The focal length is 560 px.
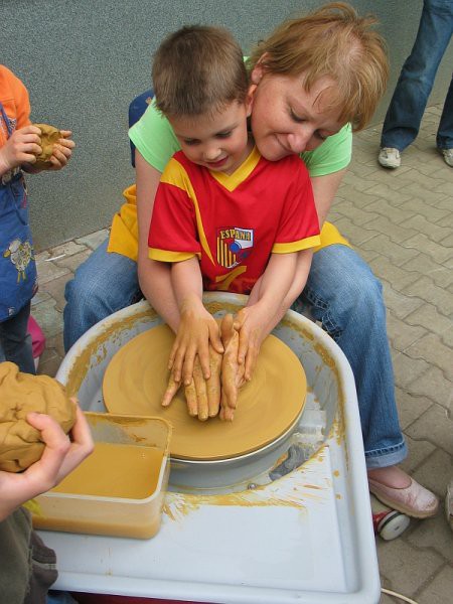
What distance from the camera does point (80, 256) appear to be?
9.36 feet

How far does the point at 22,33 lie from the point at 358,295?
1.86 meters

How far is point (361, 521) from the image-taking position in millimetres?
988

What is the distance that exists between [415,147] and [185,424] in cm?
345

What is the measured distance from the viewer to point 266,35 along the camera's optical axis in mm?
3338

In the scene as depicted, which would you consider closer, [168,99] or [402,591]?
[168,99]

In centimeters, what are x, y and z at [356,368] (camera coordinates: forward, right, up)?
(151, 35, -18)

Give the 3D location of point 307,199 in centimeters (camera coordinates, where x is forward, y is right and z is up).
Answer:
(141, 20, 26)

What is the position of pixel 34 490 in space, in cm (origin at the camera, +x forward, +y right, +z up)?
(72, -25, -24)

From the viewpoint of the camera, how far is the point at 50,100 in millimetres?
2545

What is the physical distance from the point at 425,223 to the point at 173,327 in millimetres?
2249

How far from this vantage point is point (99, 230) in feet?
10.00

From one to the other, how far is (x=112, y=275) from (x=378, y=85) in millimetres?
813

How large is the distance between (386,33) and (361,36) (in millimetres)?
2999

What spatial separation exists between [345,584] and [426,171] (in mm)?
3280

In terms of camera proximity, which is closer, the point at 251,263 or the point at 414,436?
the point at 251,263

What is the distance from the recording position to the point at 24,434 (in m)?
0.74

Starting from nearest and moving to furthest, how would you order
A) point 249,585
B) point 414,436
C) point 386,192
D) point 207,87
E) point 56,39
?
point 249,585 < point 207,87 < point 414,436 < point 56,39 < point 386,192

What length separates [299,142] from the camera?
4.19 ft

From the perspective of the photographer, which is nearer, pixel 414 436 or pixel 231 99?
pixel 231 99

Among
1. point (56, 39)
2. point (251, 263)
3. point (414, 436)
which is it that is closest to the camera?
point (251, 263)

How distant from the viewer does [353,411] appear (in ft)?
3.82

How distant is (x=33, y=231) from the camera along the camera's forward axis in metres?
2.77
